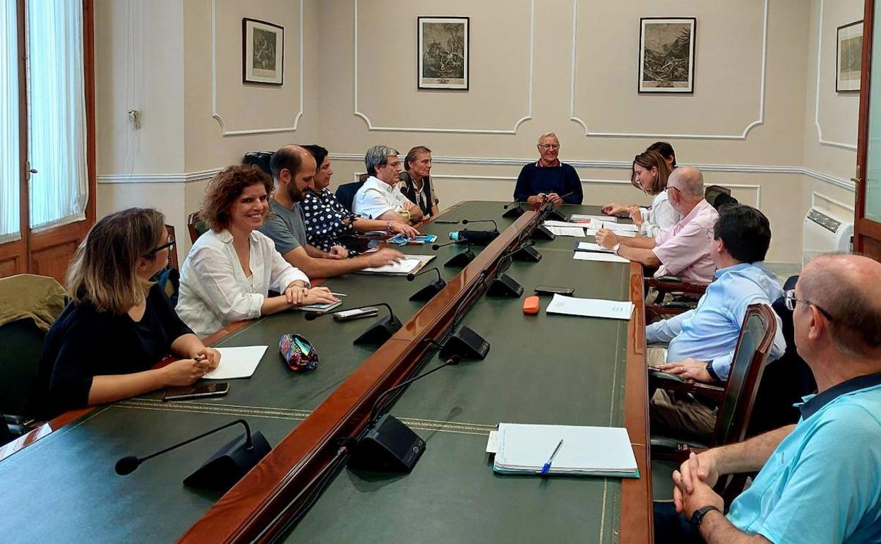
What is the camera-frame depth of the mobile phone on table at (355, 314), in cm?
306.2
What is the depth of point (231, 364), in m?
2.514
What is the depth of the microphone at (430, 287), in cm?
331.6
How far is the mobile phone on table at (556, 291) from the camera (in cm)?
352.9
